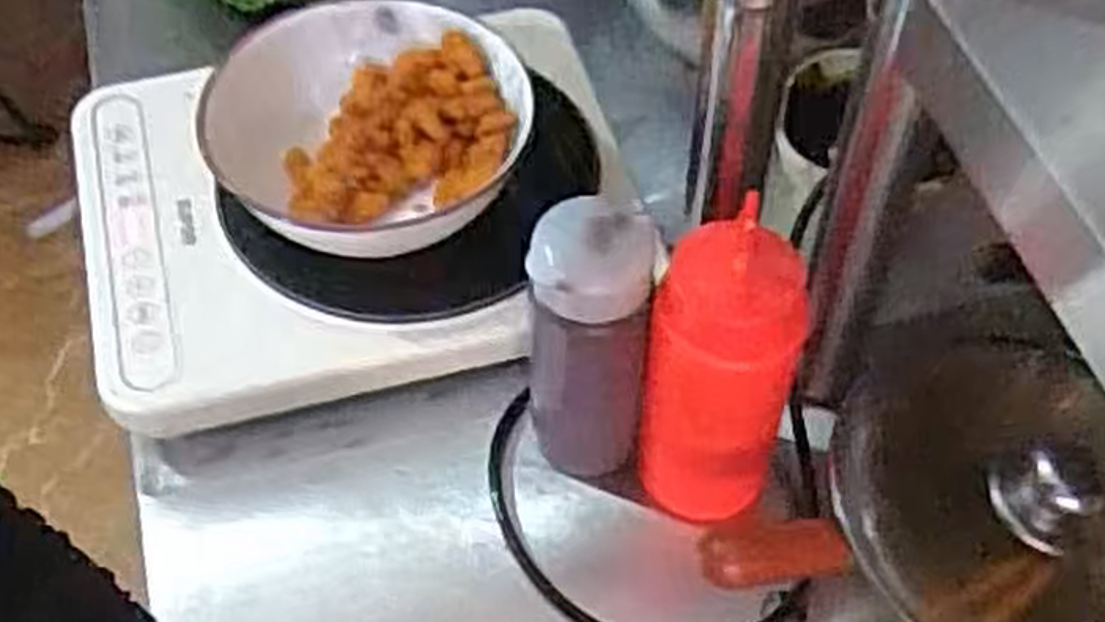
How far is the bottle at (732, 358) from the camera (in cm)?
53.6
